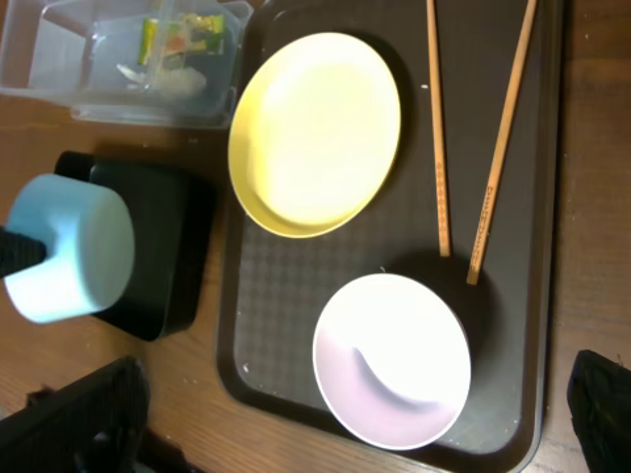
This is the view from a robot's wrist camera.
> how far is it the surface at (477, 225) to the surface at (468, 440)
15.6 centimetres
> Could you tell me how far apart the surface at (404, 234) and the surface at (189, 322) really are?
26.0 centimetres
> Who is nearer to the camera, the surface at (404, 234) or the surface at (590, 333)?
the surface at (590, 333)
> How far does the surface at (189, 322) lie from the point of view of this shot?
46.9 centimetres
> Compute the depth of the surface at (517, 252) in camera coordinates.
29.0 centimetres
> Distance of the surface at (477, 225) from the lens?
30.7 centimetres
> What distance is there between the surface at (490, 49) and the surface at (517, 252)?
15.5 centimetres
> what is distance of the surface at (468, 440) to the camera
29.9 centimetres
